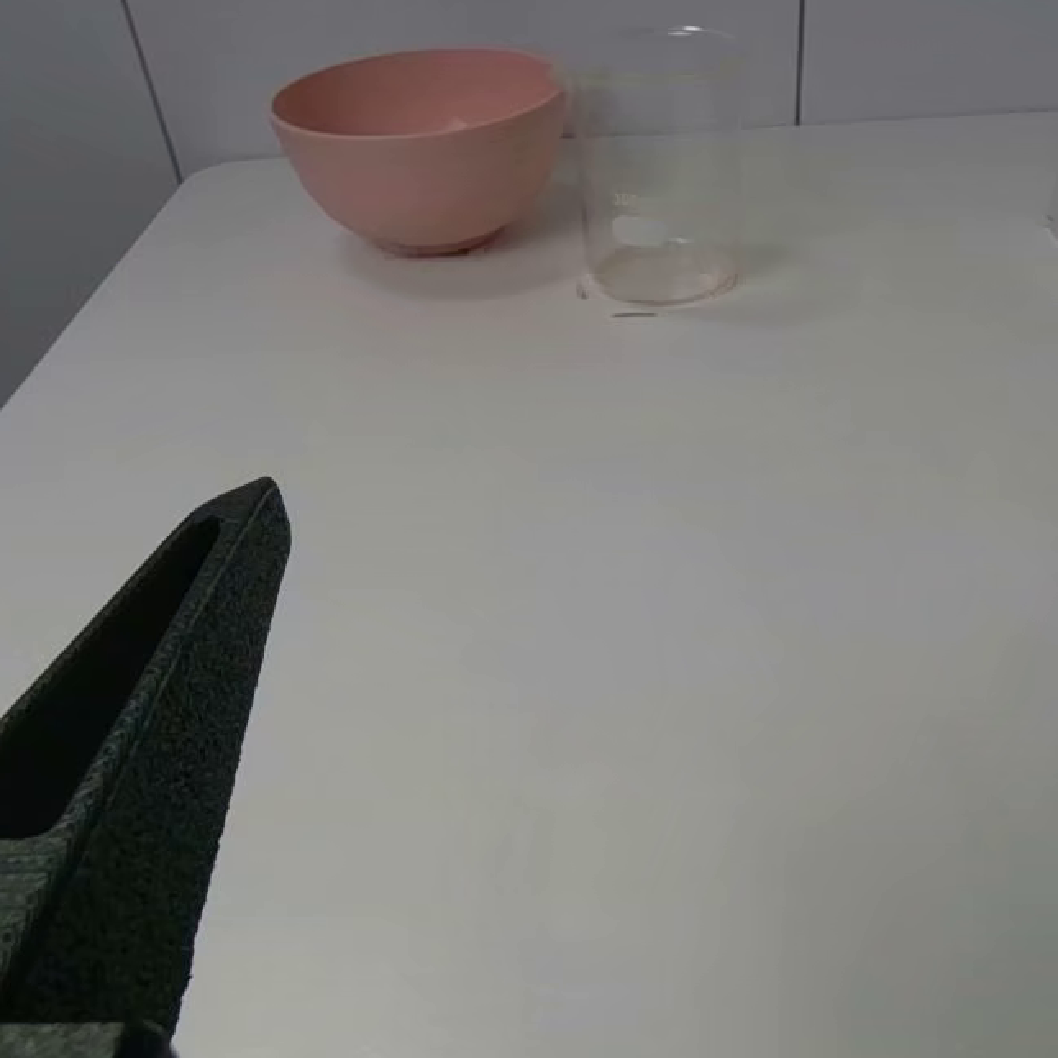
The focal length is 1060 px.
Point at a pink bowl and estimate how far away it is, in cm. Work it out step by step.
Pixel: (448, 174)
Edges: (288, 160), (557, 144)
Size in pixels = sqrt((557 - 288)^2 + (160 - 144)^2) = 269 px
Real size ≈ 12.7 cm
Distance = focal length * real size / size in pixels = 1060 * 12.7 / 269 = 50.0 cm
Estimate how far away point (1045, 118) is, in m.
0.622
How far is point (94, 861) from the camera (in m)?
0.073
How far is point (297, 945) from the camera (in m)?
0.259
